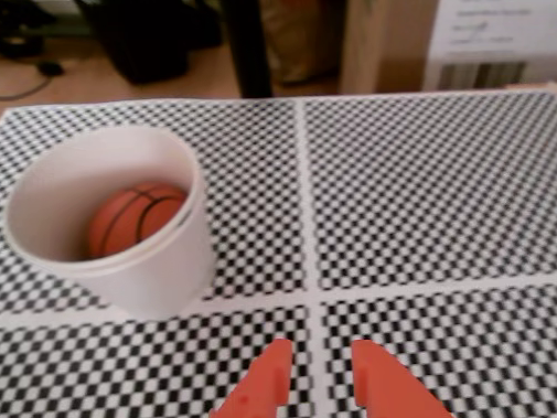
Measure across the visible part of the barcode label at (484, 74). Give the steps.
Physical span ≈ 12.7 cm
Edge pixels: (439, 77), (522, 73)
Apparent span = √((522 − 439)² + (77 − 73)²) = 83 px
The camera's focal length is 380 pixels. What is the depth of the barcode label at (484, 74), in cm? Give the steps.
Depth = focal length × physical span / apparent span = 380 × 12.7 / 83 = 58.1 cm
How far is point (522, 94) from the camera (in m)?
0.390
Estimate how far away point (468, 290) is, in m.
0.265
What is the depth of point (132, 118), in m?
0.336
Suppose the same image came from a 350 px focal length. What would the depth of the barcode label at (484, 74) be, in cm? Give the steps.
Depth = focal length × physical span / apparent span = 350 × 12.7 / 83 = 53.6 cm
